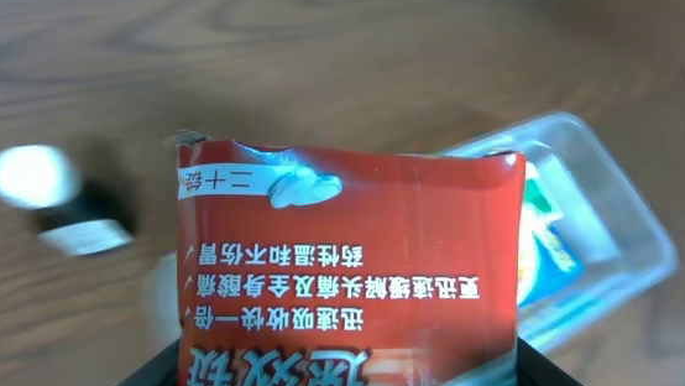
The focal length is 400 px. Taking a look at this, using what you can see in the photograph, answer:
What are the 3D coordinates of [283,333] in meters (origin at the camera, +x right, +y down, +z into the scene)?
(-0.009, 0.022, 0.063)

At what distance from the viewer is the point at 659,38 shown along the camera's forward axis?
516mm

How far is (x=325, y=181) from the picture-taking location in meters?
0.071

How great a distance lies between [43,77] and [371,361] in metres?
0.400

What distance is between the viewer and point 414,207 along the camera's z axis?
71 mm

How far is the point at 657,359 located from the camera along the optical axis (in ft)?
1.134

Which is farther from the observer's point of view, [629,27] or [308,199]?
[629,27]

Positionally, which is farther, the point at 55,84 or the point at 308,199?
the point at 55,84

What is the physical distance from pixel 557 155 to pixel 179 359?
1.054 ft

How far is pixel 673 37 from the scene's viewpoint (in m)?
0.523

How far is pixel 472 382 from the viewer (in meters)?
0.066

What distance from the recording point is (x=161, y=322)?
0.285m

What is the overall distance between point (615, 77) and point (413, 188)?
0.523m

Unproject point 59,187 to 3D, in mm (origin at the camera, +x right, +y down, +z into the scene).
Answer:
(-152, -3, 212)

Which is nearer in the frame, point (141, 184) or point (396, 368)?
point (396, 368)

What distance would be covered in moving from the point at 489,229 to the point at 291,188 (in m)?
0.036

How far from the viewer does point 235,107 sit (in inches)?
14.31
